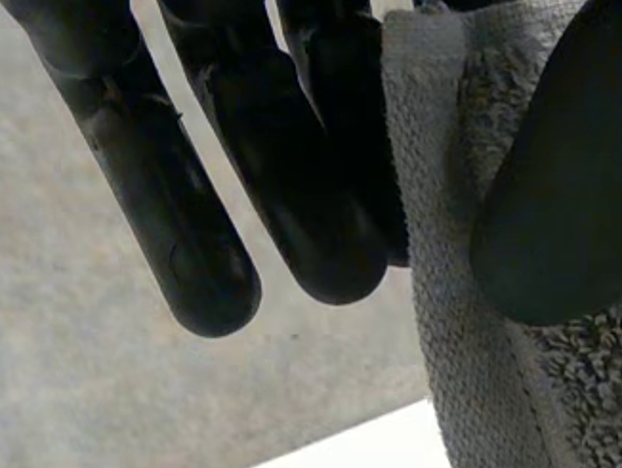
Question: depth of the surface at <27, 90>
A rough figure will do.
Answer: Looks like 62 centimeters.

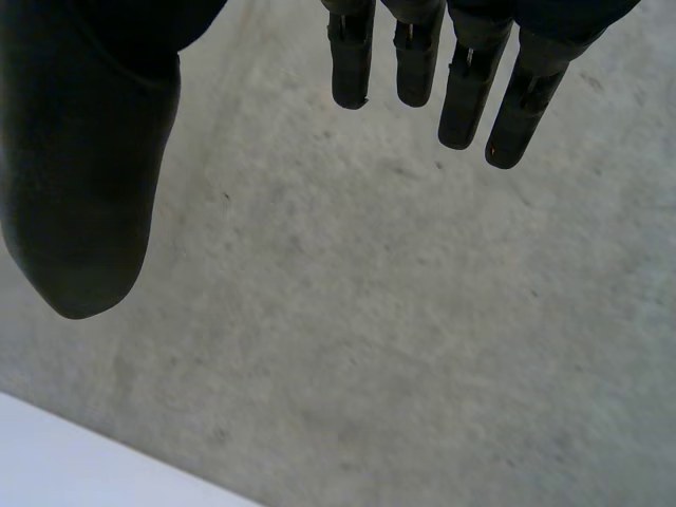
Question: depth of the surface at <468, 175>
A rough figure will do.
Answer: Looks like 64 centimeters.

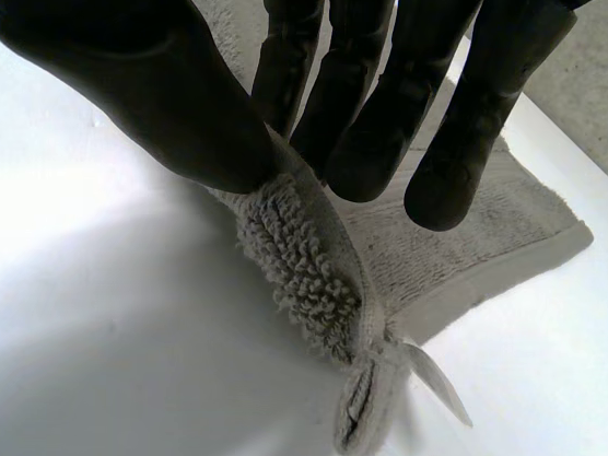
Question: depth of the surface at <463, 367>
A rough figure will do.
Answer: Looks like 20 centimeters.

